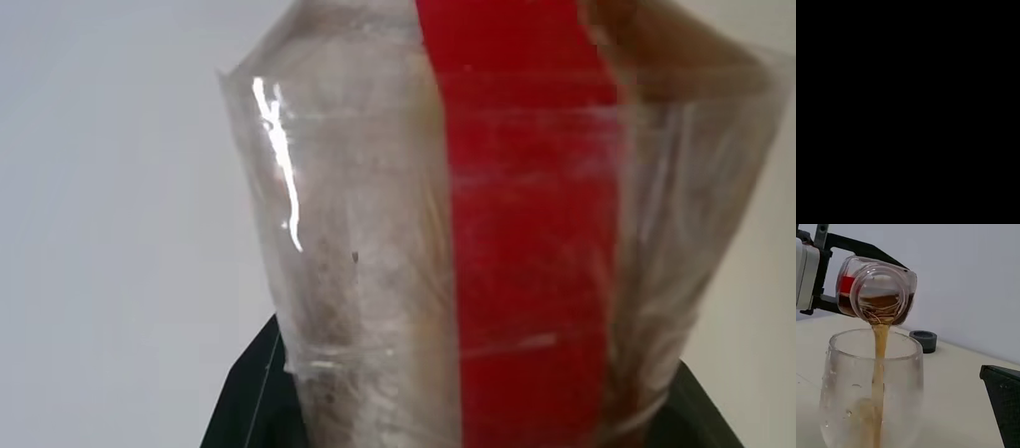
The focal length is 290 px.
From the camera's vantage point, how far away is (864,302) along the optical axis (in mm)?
181

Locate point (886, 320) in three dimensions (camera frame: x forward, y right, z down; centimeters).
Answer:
(18.7, -1.4, -1.0)

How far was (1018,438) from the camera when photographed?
8.5 centimetres

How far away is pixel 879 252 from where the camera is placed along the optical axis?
23.2cm

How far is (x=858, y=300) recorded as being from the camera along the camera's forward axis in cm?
18.1

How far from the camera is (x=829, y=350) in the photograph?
195 mm

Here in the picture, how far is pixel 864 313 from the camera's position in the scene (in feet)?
0.602

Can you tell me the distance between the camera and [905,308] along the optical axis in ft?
0.626

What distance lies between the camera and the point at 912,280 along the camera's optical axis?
19.7 centimetres

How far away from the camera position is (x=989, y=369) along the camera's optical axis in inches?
4.13
